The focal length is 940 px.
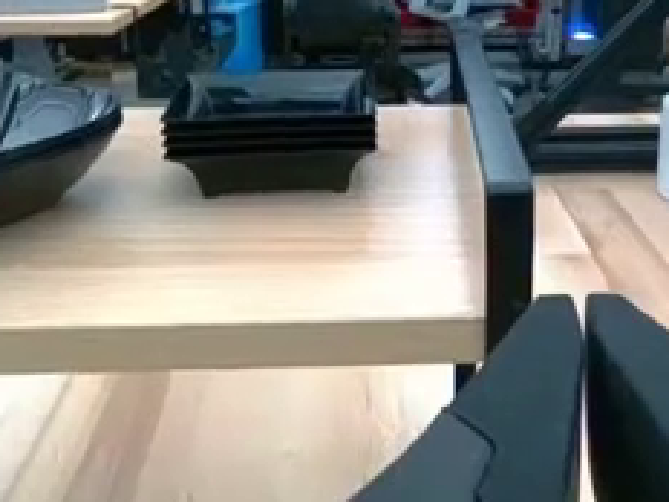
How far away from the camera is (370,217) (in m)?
0.28

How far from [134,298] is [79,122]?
0.09m

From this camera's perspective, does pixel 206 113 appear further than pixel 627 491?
Yes

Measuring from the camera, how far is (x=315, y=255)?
25.8 cm

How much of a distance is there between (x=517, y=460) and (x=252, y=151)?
0.26 metres

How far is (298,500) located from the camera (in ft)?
1.34

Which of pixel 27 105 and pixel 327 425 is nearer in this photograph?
pixel 27 105

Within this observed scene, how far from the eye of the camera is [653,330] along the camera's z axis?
0.09m

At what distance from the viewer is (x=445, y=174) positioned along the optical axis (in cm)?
32.1

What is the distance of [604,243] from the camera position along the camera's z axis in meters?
0.62

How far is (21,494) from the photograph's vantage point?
0.43 m

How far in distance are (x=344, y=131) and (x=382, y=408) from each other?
0.20 m

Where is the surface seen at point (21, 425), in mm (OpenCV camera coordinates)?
(-143, 81, 477)

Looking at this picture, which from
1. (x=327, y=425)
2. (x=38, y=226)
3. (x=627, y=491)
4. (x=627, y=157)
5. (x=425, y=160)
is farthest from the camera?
(x=627, y=157)

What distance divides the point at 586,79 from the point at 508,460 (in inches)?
28.10

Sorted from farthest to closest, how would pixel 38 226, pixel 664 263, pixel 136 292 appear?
pixel 664 263 > pixel 38 226 > pixel 136 292

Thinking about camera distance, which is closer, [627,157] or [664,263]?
[664,263]

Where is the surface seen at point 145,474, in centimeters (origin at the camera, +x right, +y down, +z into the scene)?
(-7.9, 9.6, 43.4)

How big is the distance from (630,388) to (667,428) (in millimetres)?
10

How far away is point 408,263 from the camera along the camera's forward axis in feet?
0.83

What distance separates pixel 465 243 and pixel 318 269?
0.146ft

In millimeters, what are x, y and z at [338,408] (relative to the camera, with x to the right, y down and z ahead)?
(4, 76, 471)

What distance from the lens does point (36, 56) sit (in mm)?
2064
